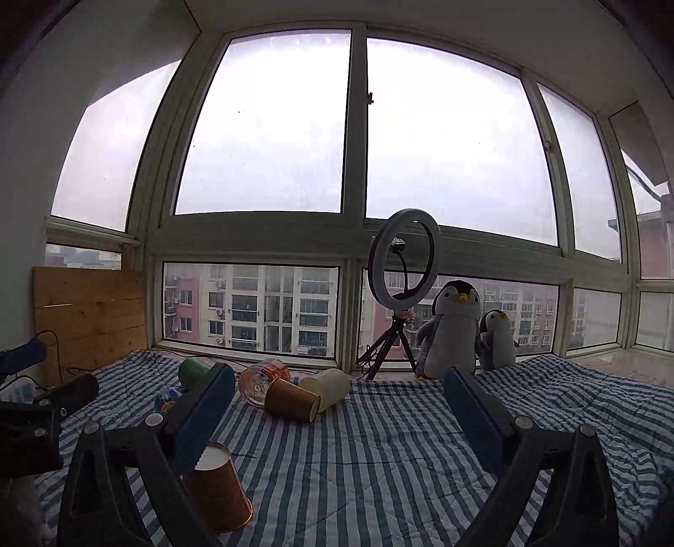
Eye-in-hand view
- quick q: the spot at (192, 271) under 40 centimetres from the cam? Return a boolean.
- false
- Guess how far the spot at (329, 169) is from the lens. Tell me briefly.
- Approximately 75.3 centimetres.
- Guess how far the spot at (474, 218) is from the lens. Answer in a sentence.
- It's about 78.6 centimetres away.
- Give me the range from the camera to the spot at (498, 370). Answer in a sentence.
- It's 62.4 centimetres away.
